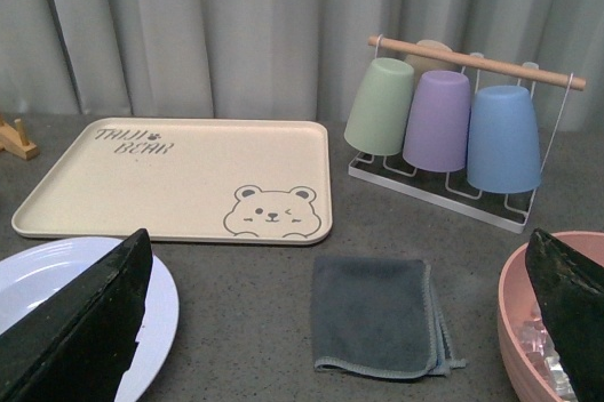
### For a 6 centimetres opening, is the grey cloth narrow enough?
Nope.

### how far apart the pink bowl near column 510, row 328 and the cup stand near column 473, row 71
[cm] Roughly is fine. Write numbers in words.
Thirty-four centimetres.

